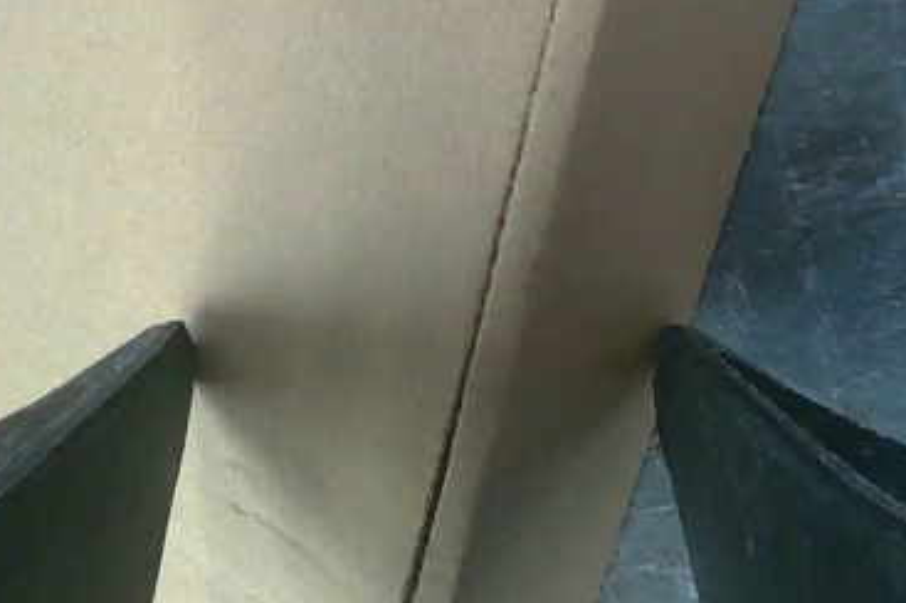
Tell me the sideways offset of the box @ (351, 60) relative to the end effector. Answer: left: 8mm
Along the approach direction, how far must the gripper still advance to reach the box? Answer: 10mm
